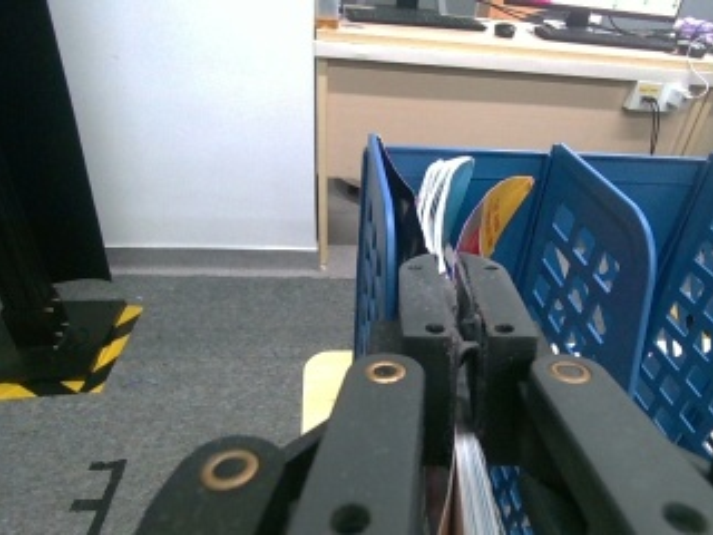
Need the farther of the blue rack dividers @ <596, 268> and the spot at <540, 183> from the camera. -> the spot at <540, 183>
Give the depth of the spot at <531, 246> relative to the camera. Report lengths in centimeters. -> about 23.0 cm
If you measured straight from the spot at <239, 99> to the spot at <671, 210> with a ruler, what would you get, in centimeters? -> about 129.8 cm
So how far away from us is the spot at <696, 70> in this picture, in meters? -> about 1.360 m
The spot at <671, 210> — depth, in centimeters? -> about 23.2 cm
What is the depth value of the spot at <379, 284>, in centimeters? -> about 16.6 cm
